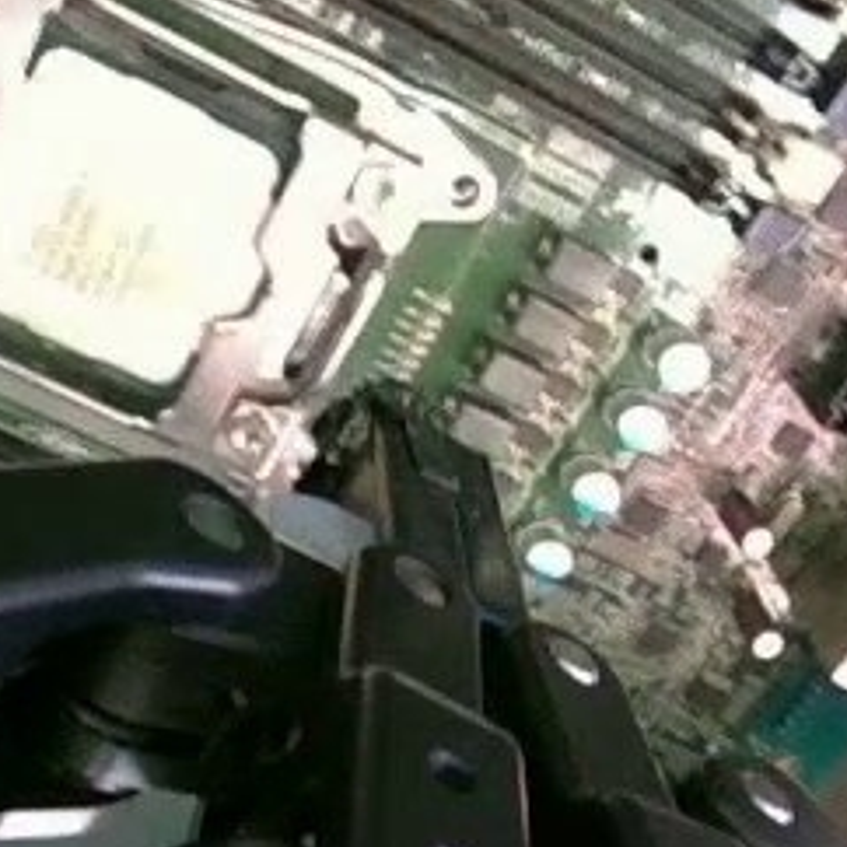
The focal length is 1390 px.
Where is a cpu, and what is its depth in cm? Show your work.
Pixel: (113, 208)
Edges: (53, 340), (173, 99)
Span in the image = sqrt((173 - 53)**2 + (340 - 99)**2) = 269 px
Physical span ~ 4.3 cm
Depth = focal length * physical span / span in the image = 1390 * 4.3 / 269 = 22.2 cm
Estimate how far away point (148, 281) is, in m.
0.220
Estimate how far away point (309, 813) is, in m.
0.095
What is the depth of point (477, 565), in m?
0.138
